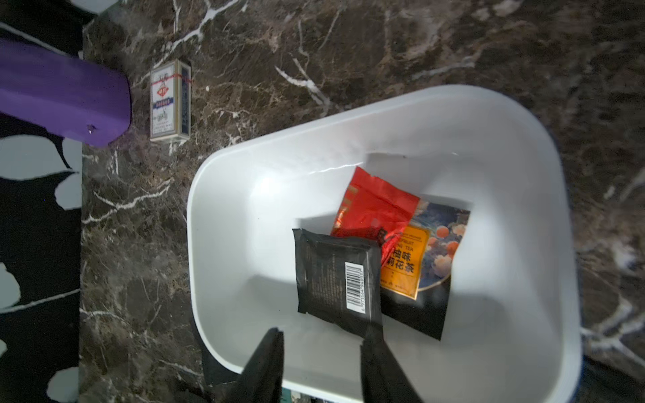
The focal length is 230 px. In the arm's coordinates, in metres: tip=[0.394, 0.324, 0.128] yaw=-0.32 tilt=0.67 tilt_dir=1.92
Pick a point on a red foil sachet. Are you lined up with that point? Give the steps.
Red foil sachet: at (373, 206)
Where the gripper would land, going straight down: (366, 285)
Offset right in the image ≈ 0.004 m
Offset up in the image ≈ 0.055 m
Image right, in the arm's axes = (cos(yaw), sin(yaw)) = (cos(-0.32), sin(-0.32)) = (0.949, -0.315)
Image up, in the arm's axes = (-sin(yaw), cos(yaw)) = (0.315, 0.949)
Move = offset right * image right + offset up * image up = 0.004 * (0.949, -0.315) + 0.055 * (0.315, 0.949) = (0.021, 0.051) m
New position = tip + move = (0.394, 0.324) + (0.021, 0.051) = (0.415, 0.375) m
Distance to move = sqrt(0.021^2 + 0.051^2) = 0.055 m
Lined up (within 0.02 m)? 0.055 >= 0.02, so no
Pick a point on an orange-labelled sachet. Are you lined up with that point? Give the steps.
Orange-labelled sachet: at (405, 265)
Where the gripper would land, going straight down: (366, 285)
Offset right in the image ≈ 0.025 m
Offset up in the image ≈ 0.014 m
Image right, in the arm's axes = (cos(yaw), sin(yaw)) = (cos(-0.32), sin(-0.32)) = (0.949, -0.315)
Image up, in the arm's axes = (-sin(yaw), cos(yaw)) = (0.315, 0.949)
Move = offset right * image right + offset up * image up = 0.025 * (0.949, -0.315) + 0.014 * (0.315, 0.949) = (0.028, 0.005) m
New position = tip + move = (0.394, 0.324) + (0.028, 0.005) = (0.422, 0.329) m
Distance to move = sqrt(0.028^2 + 0.005^2) = 0.028 m
Lined up (within 0.02 m)? 0.028 >= 0.02, so no
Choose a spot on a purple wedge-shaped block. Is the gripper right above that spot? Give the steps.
Purple wedge-shaped block: at (63, 97)
Where the gripper would land, going straight down: (366, 285)
Offset right in the image ≈ -0.383 m
Offset up in the image ≈ 0.190 m
Image right, in the arm's axes = (cos(yaw), sin(yaw)) = (cos(-0.32), sin(-0.32)) = (0.949, -0.315)
Image up, in the arm's axes = (-sin(yaw), cos(yaw)) = (0.315, 0.949)
Move = offset right * image right + offset up * image up = -0.383 * (0.949, -0.315) + 0.190 * (0.315, 0.949) = (-0.304, 0.301) m
New position = tip + move = (0.394, 0.324) + (-0.304, 0.301) = (0.090, 0.625) m
Distance to move = sqrt((-0.304)^2 + 0.301^2) = 0.428 m
Lined up (within 0.02 m)? 0.428 >= 0.02, so no
